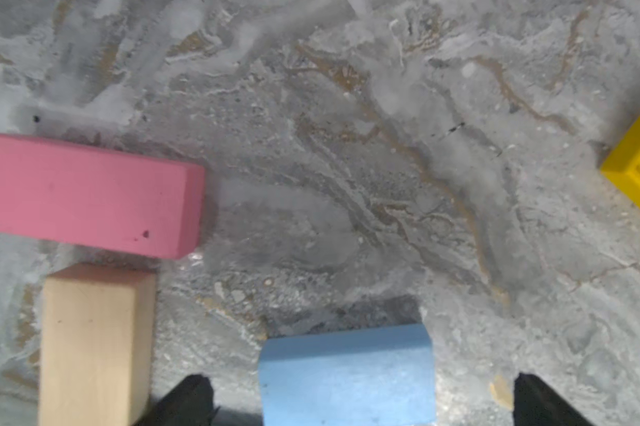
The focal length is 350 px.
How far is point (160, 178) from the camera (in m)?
0.110
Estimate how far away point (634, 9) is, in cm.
12.5
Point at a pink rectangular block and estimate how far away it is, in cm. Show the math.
Pixel: (71, 193)
Opposite edges: (84, 244), (99, 148)
Apparent size = √((99 - 84)² + (244 - 148)²) = 97 px
Physical size ≈ 3.0 cm
Depth = focal length · physical size / apparent size = 350 · 3.0 / 97 = 10.8 cm
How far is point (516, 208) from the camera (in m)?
0.131
